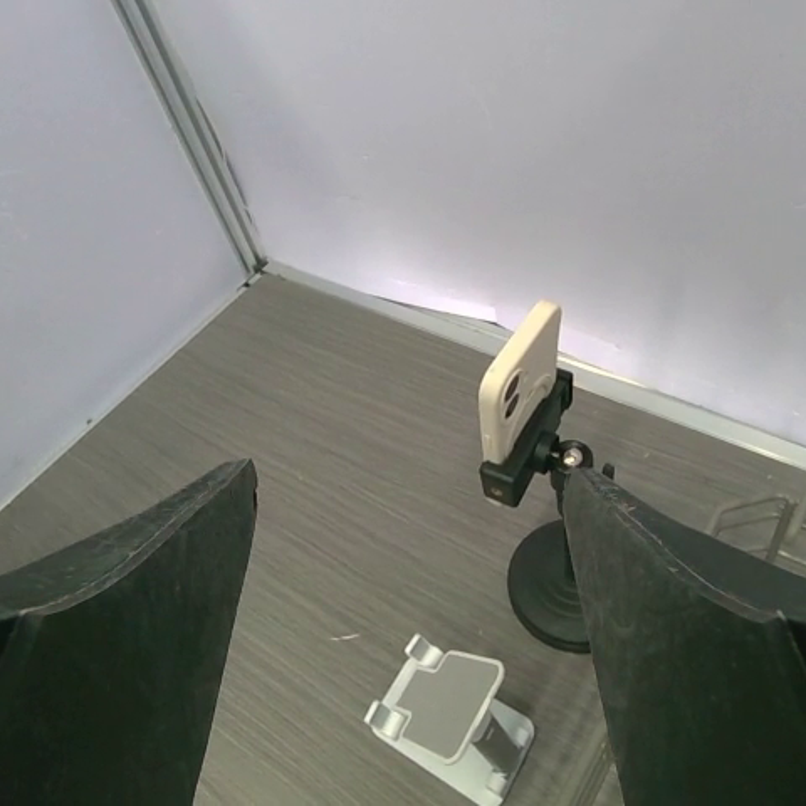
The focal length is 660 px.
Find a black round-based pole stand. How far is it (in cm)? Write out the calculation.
Location: (541, 583)
Endpoints: (530, 533), (555, 646)
Span in the image = √((555 − 530)² + (646 − 533)²) = 116 px
Real span ≈ 9.4 cm
Distance from the camera = focal length × real span ÷ span in the image = 660 × 9.4 ÷ 116 = 53.5 cm
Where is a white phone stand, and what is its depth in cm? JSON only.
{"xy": [440, 714], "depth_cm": 39.8}
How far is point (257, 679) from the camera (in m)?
0.534
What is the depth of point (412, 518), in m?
0.604
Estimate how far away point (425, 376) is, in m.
0.713
